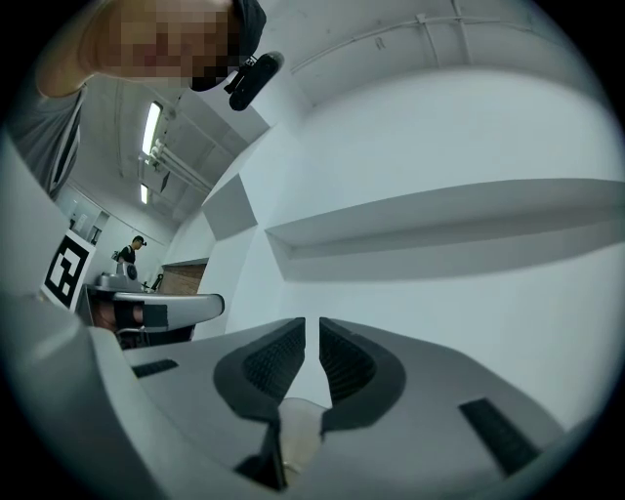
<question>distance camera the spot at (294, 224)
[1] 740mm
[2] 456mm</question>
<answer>[2]</answer>
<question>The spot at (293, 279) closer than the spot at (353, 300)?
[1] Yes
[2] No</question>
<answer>[2]</answer>
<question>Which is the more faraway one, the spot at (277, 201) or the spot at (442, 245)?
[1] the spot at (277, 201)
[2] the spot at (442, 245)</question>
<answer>[1]</answer>
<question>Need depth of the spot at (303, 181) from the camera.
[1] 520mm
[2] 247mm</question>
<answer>[1]</answer>
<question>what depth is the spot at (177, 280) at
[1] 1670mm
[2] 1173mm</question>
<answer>[1]</answer>
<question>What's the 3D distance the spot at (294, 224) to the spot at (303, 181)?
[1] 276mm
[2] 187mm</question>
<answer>[2]</answer>
